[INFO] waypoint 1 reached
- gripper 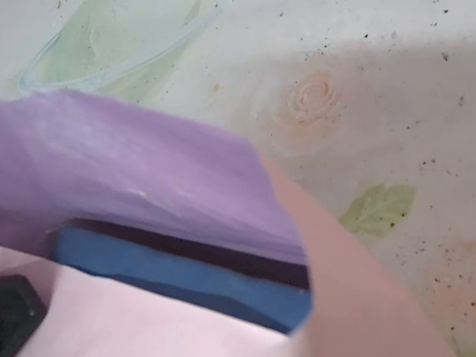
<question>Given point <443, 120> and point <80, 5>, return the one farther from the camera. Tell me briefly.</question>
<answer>Point <80, 5> sits farther back.</answer>
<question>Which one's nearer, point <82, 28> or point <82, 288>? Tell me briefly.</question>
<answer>The nearer one is point <82, 288>.</answer>
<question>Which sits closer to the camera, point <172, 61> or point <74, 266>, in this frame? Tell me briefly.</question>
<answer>Should be point <74, 266>.</answer>
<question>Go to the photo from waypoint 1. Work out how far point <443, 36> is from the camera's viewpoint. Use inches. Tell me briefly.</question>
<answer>The depth is 10.2 inches.</answer>
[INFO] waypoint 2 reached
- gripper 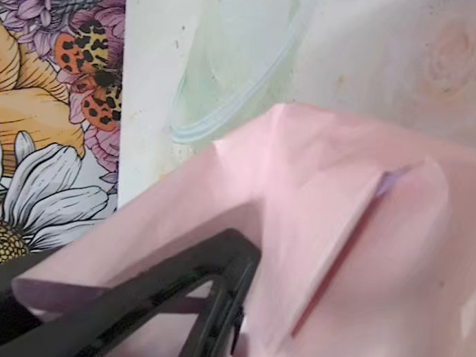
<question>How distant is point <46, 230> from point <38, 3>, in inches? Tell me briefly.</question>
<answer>~11.7 inches</answer>
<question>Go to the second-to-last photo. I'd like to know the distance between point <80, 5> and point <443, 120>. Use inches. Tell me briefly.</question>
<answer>16.9 inches</answer>
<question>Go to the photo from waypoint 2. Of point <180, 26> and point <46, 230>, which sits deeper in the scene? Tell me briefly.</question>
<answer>Point <46, 230> is further.</answer>
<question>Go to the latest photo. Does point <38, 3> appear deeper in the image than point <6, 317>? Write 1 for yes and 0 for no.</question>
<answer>1</answer>
